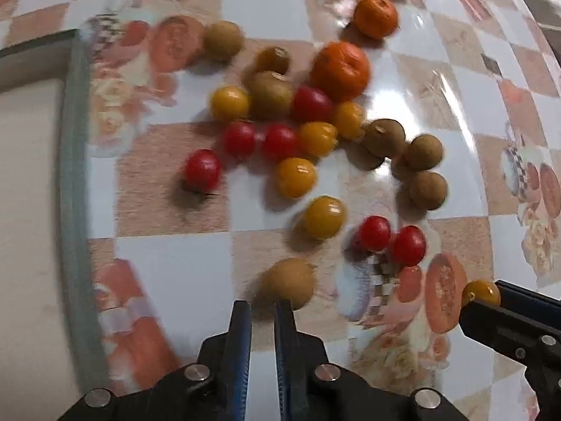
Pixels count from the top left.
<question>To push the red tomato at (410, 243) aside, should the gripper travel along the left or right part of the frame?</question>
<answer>right</answer>
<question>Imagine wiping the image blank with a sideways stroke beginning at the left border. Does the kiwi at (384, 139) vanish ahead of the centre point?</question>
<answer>no</answer>
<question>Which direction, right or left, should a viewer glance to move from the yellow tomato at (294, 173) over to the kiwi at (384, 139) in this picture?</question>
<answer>right</answer>
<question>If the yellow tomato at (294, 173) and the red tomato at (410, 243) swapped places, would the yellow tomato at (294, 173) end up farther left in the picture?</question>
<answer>no</answer>
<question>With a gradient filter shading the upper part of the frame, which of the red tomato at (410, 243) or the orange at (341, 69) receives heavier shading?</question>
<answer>the orange</answer>
